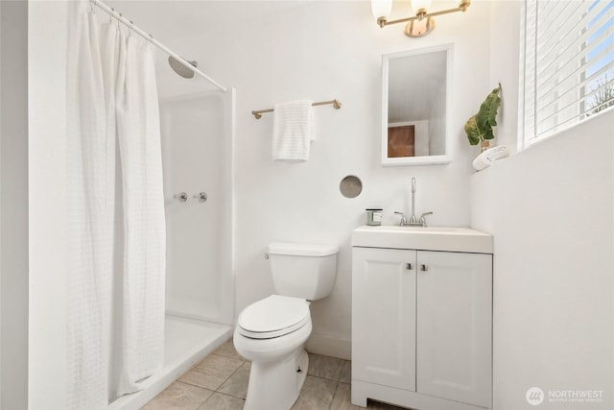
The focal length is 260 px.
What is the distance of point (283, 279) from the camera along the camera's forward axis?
157cm

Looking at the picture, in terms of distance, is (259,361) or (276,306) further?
(276,306)

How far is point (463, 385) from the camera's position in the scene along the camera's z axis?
112 centimetres

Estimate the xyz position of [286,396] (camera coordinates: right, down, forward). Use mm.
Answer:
(-98, 910, 1225)

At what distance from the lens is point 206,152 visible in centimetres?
199

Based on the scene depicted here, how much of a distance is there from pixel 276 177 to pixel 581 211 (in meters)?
1.51

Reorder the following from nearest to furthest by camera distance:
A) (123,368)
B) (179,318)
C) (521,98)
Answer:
(521,98)
(123,368)
(179,318)

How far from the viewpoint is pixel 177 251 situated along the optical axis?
2074mm

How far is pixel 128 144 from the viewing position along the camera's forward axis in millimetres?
1202

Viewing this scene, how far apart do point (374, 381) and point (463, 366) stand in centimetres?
40

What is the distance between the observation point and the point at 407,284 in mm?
1194

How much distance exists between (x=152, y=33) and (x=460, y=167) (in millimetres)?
2479

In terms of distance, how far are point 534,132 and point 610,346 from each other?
2.36 ft

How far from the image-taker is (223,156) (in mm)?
1940

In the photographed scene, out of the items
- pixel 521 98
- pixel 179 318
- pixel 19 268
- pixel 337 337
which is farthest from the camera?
pixel 179 318

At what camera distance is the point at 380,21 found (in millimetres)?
1455

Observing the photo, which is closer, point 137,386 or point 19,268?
point 19,268

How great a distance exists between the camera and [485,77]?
1.43 metres

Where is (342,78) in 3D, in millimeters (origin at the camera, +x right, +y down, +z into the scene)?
(230, -830, 1685)

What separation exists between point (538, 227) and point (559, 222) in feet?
0.36

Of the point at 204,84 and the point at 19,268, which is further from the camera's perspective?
the point at 204,84

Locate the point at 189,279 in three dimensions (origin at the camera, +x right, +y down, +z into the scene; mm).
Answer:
(-934, 595, 2043)

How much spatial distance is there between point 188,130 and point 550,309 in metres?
2.25
